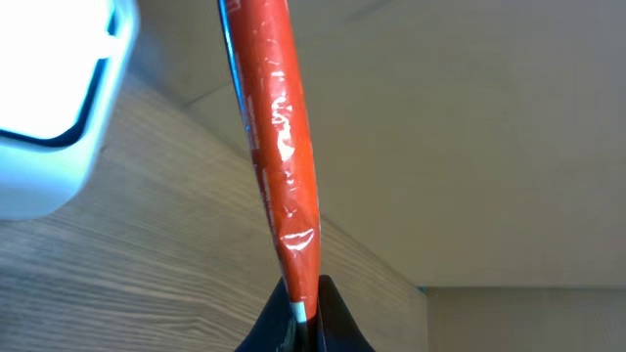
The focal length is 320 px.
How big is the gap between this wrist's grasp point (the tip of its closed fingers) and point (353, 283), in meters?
0.403

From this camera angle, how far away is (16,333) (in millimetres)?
167

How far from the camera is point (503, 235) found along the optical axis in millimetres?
440

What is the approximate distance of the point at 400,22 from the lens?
201 millimetres

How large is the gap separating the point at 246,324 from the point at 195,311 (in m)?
0.059

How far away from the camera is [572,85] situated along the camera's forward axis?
22.2cm

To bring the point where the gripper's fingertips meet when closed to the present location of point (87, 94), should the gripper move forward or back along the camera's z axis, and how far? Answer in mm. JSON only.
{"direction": "forward", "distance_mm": 57}

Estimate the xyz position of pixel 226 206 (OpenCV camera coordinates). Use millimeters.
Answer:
(-79, 30, 300)

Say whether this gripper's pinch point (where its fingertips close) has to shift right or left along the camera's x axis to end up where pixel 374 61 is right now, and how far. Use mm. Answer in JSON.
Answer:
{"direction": "right", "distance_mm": 46}

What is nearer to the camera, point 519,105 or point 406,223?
point 519,105

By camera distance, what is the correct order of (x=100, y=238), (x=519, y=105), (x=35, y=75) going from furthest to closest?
(x=519, y=105) > (x=100, y=238) > (x=35, y=75)

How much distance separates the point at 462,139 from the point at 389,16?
14.0cm

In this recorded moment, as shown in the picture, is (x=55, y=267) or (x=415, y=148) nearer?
(x=55, y=267)

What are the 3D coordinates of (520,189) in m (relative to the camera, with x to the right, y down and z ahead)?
(0.226, 0.015, 0.338)

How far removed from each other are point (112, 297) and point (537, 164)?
37.1 centimetres

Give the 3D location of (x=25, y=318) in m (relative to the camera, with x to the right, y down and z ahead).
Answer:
(-0.154, 0.078, 0.171)

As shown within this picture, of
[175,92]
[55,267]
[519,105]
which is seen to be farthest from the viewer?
[175,92]

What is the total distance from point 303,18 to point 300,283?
0.188 metres

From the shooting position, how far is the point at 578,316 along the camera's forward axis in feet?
1.965

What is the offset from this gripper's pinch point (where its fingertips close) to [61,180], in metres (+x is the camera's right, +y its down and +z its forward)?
(-0.120, -0.032, 0.056)

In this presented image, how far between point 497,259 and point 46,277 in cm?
58.0

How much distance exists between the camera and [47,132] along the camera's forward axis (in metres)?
0.141

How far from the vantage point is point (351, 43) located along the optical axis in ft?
0.714

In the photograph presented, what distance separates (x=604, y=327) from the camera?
57.6 centimetres

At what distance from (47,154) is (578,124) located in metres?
0.353

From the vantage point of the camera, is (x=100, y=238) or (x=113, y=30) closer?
(x=113, y=30)

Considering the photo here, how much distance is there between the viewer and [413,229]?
0.460 meters
